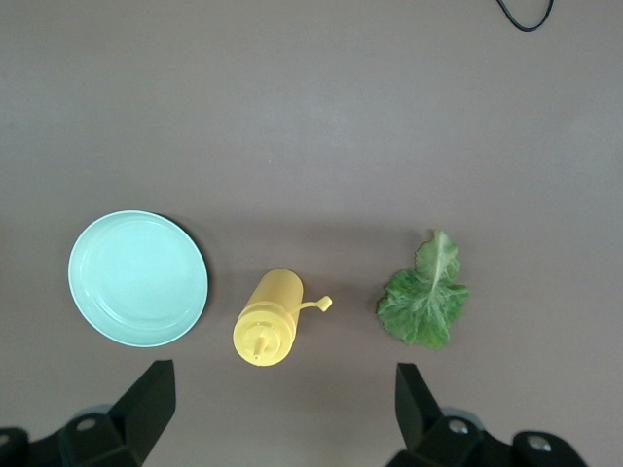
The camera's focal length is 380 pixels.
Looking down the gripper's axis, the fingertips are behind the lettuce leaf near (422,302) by 35.1 centimeters.
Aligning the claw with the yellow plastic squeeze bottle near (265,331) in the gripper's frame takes 3.4 centimeters to the left and 5.5 centimeters down.
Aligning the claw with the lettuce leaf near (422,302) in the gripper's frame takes 16.6 centimeters to the right and 7.5 centimeters down.
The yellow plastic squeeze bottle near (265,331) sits 36.1 centimeters from the camera.
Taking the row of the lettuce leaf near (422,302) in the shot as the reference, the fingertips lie below it.
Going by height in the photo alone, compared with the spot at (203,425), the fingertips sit higher.
